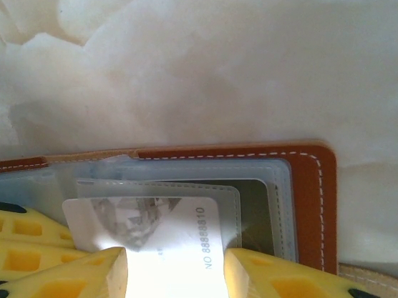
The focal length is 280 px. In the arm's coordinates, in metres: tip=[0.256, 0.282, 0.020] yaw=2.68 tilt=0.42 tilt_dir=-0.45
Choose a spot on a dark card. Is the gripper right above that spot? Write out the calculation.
Dark card: at (256, 207)
Spot straight below the gripper: (181, 255)
Error right in the image ≈ 0.021 m
Error up in the image ≈ 0.023 m
Image right, in the arm's axes = (cos(yaw), sin(yaw)) = (cos(2.68), sin(2.68)) = (-0.895, 0.445)
Image up, in the arm's axes = (-sin(yaw), cos(yaw)) = (-0.445, -0.895)
Move = error right * image right + error up * image up = 0.021 * (-0.895, 0.445) + 0.023 * (-0.445, -0.895) = (-0.029, -0.011) m
Target = tip + move = (0.256, 0.282) + (-0.029, -0.011) = (0.227, 0.271) m
Distance to move = sqrt((-0.029)^2 + (-0.011)^2) = 0.031 m
Lined up (within 0.02 m)? 0.031 >= 0.02, so no
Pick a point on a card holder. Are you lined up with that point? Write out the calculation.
Card holder: at (310, 194)
Spot straight below the gripper: (181, 255)
Error right in the image ≈ 0.035 m
Error up in the image ≈ 0.029 m
Image right, in the arm's axes = (cos(yaw), sin(yaw)) = (cos(2.68), sin(2.68)) = (-0.895, 0.445)
Image up, in the arm's axes = (-sin(yaw), cos(yaw)) = (-0.445, -0.895)
Move = error right * image right + error up * image up = 0.035 * (-0.895, 0.445) + 0.029 * (-0.445, -0.895) = (-0.044, -0.010) m
Target = tip + move = (0.256, 0.282) + (-0.044, -0.010) = (0.212, 0.272) m
Distance to move = sqrt((-0.044)^2 + (-0.010)^2) = 0.045 m
Lined up (within 0.02 m)? 0.045 >= 0.02, so no
